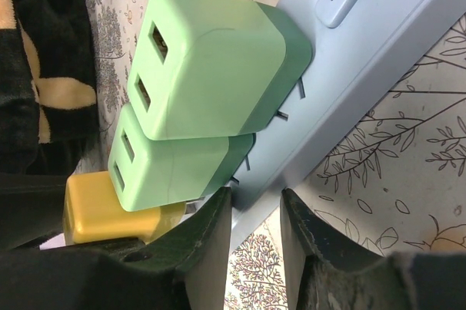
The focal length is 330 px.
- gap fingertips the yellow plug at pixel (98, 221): 6.5 cm.
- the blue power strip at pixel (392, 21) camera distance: 8.5 cm.
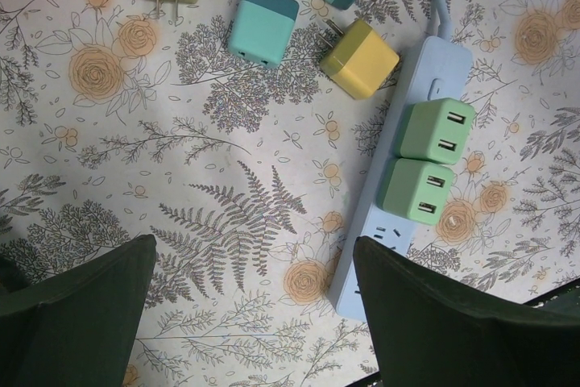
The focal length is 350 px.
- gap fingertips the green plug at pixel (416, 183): 13.2 cm.
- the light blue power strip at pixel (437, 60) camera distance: 26.0 cm.
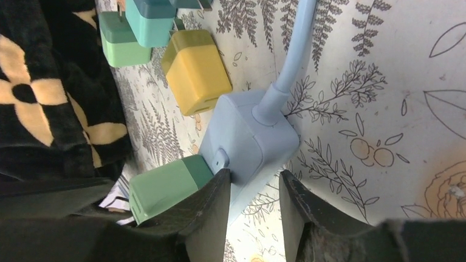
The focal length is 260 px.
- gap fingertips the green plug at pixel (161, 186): 5.3 cm.
